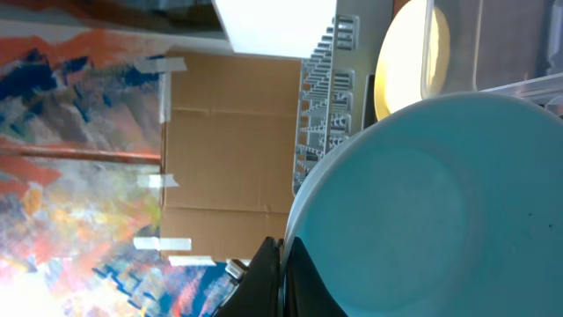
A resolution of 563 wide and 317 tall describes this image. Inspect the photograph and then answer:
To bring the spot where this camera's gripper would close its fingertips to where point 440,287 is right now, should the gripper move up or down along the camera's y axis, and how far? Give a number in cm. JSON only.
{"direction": "down", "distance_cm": 3.0}

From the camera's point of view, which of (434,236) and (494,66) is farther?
(494,66)

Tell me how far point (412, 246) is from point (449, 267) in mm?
23

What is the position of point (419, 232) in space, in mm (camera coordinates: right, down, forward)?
(68, 37, 138)

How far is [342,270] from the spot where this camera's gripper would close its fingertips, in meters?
0.051

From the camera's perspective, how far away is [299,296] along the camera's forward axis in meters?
0.065

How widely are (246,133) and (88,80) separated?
0.627 metres

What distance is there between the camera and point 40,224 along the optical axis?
3.639ft

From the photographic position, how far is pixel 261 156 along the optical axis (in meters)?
1.107

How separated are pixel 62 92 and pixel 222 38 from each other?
25.07 inches

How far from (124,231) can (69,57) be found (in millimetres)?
690

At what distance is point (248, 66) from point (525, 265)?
104.7 centimetres

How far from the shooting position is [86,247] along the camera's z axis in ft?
3.700

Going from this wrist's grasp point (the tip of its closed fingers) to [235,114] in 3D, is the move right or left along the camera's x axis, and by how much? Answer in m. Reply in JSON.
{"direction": "left", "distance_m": 0.165}

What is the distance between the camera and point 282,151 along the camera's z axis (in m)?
1.109

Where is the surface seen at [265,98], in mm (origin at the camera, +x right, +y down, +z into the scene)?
(-51, -223, 1084)

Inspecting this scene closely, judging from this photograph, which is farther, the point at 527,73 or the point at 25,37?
the point at 25,37

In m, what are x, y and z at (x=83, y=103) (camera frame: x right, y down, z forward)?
(-0.742, -0.203, 1.073)

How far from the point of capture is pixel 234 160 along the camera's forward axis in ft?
3.627

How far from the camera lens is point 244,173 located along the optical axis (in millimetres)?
1112

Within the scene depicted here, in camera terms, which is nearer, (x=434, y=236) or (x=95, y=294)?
(x=434, y=236)

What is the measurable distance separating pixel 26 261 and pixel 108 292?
0.336 m

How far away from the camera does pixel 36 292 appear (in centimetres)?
113.2

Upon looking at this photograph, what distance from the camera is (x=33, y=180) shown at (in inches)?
43.02

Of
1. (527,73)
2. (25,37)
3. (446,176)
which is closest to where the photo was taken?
(446,176)

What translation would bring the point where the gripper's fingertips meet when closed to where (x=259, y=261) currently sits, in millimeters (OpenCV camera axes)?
(-5, -6, -16)

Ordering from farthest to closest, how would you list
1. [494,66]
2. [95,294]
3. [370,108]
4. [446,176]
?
[95,294]
[370,108]
[494,66]
[446,176]
